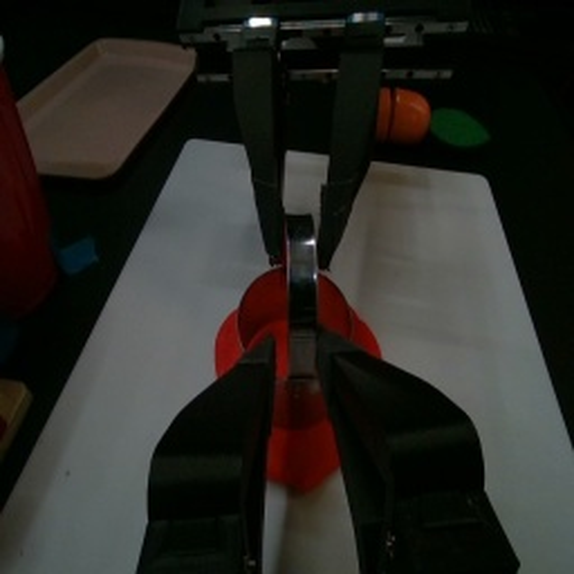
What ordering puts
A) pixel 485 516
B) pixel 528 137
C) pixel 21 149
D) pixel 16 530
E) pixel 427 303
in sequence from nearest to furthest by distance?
pixel 485 516 < pixel 16 530 < pixel 21 149 < pixel 427 303 < pixel 528 137

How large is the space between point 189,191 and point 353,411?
8.61 inches

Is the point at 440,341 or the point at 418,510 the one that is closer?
the point at 418,510

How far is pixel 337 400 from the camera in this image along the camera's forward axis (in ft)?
0.381

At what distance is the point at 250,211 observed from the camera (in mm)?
262

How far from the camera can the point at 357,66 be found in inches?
6.22

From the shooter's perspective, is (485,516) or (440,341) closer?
(485,516)

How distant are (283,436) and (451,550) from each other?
106 millimetres

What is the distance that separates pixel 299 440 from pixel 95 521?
0.304 ft

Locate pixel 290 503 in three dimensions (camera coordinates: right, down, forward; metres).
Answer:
(0.000, 0.071, 0.156)

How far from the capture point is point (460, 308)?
217 millimetres

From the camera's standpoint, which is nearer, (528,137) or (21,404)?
(21,404)

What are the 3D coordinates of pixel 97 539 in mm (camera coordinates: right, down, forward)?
(-81, 79, 146)

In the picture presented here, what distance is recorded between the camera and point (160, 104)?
352mm

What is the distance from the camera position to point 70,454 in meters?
0.165

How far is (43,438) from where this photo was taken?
169 millimetres

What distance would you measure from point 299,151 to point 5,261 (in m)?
0.218

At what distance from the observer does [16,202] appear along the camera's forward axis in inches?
7.10

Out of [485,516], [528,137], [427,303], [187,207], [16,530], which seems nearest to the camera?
[485,516]

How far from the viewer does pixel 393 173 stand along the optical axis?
11.51 inches

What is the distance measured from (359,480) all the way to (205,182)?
0.733ft

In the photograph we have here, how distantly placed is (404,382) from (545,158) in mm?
319

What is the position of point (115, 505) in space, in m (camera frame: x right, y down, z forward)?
(-0.077, 0.071, 0.154)
